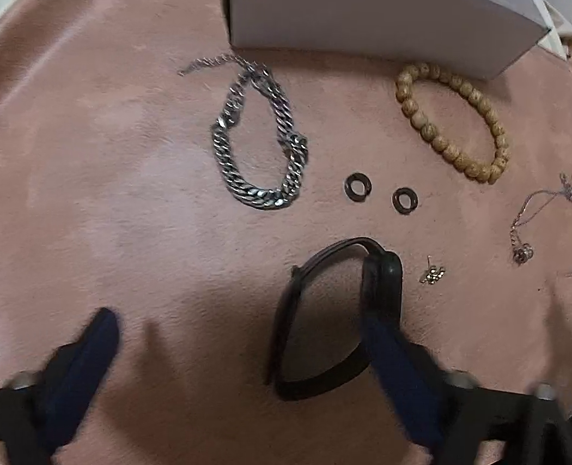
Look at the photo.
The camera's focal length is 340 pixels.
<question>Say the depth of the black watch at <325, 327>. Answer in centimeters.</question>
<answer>15.2 cm</answer>
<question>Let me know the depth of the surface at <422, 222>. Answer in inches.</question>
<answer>6.5 in</answer>
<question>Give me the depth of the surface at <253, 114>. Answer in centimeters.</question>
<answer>15.9 cm</answer>
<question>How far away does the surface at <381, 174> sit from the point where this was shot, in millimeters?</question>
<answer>165 mm</answer>
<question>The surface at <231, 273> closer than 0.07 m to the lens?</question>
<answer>no</answer>
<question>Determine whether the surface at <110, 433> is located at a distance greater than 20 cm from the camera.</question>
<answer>no</answer>
